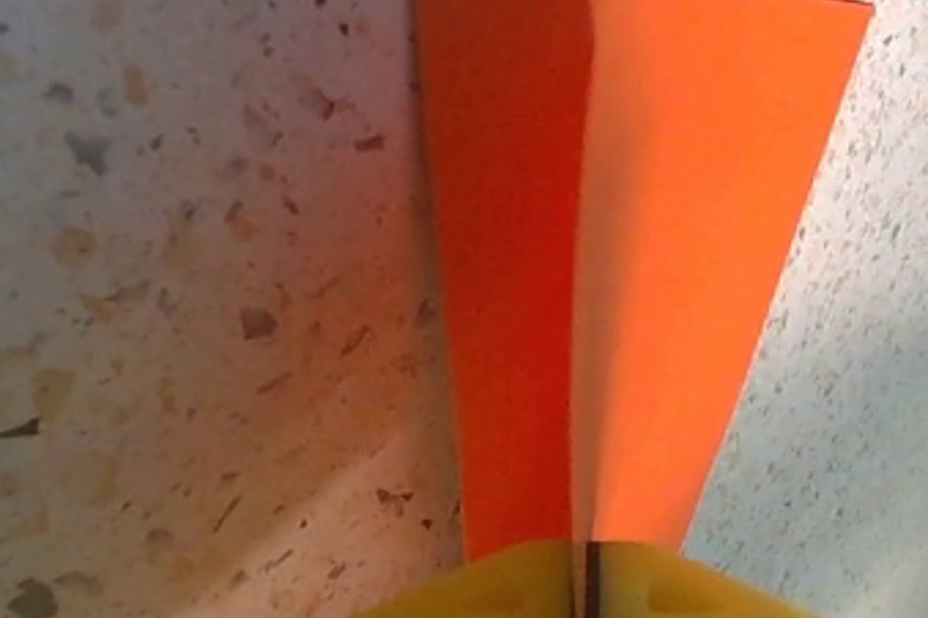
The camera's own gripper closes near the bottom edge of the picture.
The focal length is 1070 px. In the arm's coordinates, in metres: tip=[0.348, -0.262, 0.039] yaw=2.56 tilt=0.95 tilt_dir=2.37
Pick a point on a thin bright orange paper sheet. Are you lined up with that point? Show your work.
Thin bright orange paper sheet: pixel (630, 99)
Where the gripper would land, going straight down: (362, 452)
Gap right in the image: about 0.027 m
Gap up in the image: about 0.032 m
Image right, in the arm's axes = (cos(yaw), sin(yaw)) = (cos(2.56), sin(2.56)) = (-0.836, 0.549)
Image up, in the arm's axes = (-sin(yaw), cos(yaw)) = (-0.549, -0.836)
Move = gap right * image right + gap up * image up = 0.027 * (-0.836, 0.549) + 0.032 * (-0.549, -0.836) = (-0.040, -0.012) m
Target = tip + move = (0.348, -0.262) + (-0.040, -0.012) = (0.308, -0.274) m
Length of the move = sqrt((-0.040)^2 + (-0.012)^2) = 0.042 m
Lined up (within 0.02 m)? 0.042 >= 0.02, so no
